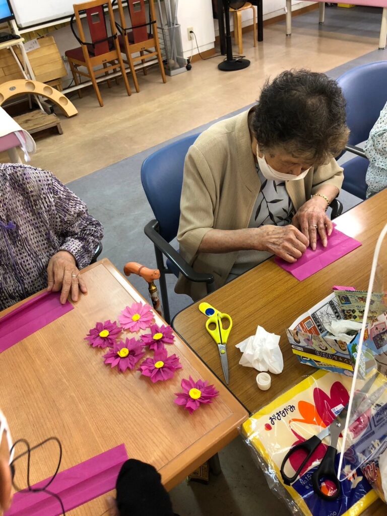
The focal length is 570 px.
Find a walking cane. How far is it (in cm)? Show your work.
Pixel: (148, 279)
Edges: (133, 261), (163, 316)
Apparent size = √((163 − 133)² + (316 − 261)²) = 63 px
Actual size ≈ 15.1 cm
Depth = focal length × actual size ÷ apparent size = 570 × 15.1 ÷ 63 = 136.6 cm
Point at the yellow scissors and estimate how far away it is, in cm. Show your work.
Pixel: (218, 331)
Edges: (207, 303), (228, 384)
Apparent size = √((228 − 207)² + (384 − 303)²) = 84 px
Actual size ≈ 19.0 cm
Depth = focal length × actual size ÷ apparent size = 570 × 19.0 ÷ 84 = 128.9 cm
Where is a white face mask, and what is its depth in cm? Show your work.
Pixel: (275, 173)
Edges: (258, 164), (302, 178)
Apparent size = √((302 − 258)² + (178 − 164)²) = 46 px
Actual size ≈ 12.0 cm
Depth = focal length × actual size ÷ apparent size = 570 × 12.0 ÷ 46 = 148.7 cm
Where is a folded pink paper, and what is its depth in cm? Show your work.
Pixel: (320, 255)
Edges: (287, 271), (357, 240)
Apparent size = √((357 − 287)² + (271 − 240)²) = 77 px
Actual size ≈ 19.0 cm
Depth = focal length × actual size ÷ apparent size = 570 × 19.0 ÷ 77 = 140.6 cm
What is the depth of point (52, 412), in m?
1.150
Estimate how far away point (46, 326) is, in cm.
131.5
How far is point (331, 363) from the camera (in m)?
1.160
